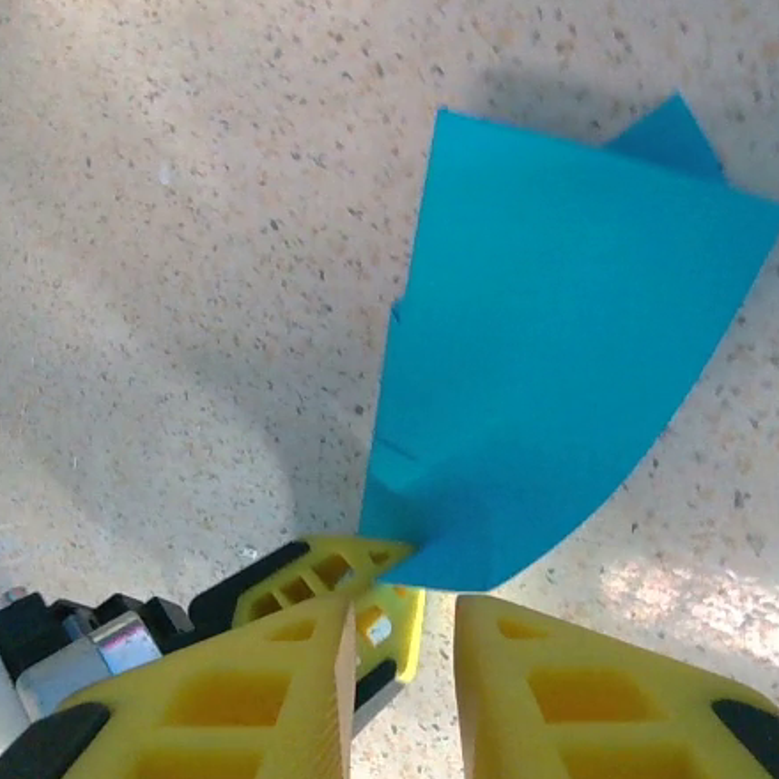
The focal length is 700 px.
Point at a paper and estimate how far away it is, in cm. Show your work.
Pixel: (581, 275)
Edge pixels: (517, 570), (617, 141)
Size in pixels = sqrt((617 - 517)^2 + (570 - 141)^2) = 441 px
Actual size: about 12.1 cm
Depth = focal length * actual size / size in pixels = 700 * 12.1 / 441 = 19.2 cm
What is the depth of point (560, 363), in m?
0.185
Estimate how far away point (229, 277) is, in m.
0.274
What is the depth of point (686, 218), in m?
0.158
